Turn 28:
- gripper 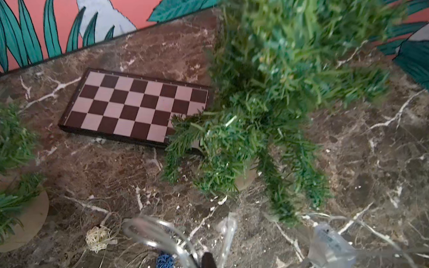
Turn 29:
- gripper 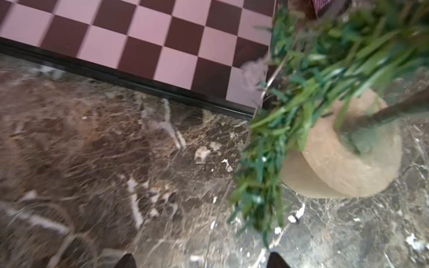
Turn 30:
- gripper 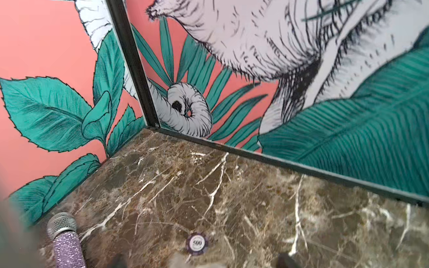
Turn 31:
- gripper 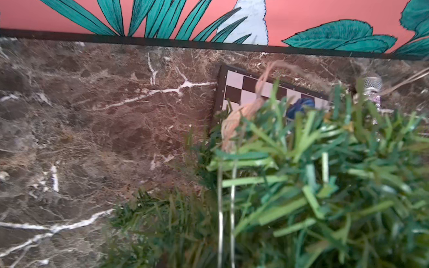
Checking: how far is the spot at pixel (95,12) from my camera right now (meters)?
0.407
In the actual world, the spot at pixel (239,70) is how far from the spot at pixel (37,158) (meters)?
0.383
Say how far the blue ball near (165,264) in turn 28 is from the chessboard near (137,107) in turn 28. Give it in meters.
0.265
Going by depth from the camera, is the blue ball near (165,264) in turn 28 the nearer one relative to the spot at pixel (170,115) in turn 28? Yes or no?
yes
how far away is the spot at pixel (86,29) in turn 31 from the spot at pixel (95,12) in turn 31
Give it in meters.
0.048
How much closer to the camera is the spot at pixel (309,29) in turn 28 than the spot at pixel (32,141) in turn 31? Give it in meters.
0.203
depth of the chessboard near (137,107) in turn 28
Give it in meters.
0.421
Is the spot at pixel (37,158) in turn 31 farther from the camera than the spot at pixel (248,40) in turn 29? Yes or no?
yes
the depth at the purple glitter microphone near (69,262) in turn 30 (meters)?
0.336
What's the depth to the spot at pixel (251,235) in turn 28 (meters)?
0.360
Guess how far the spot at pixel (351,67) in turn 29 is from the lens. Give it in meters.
0.084
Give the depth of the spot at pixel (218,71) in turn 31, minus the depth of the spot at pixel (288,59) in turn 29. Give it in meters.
0.365
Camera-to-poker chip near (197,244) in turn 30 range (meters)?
0.375
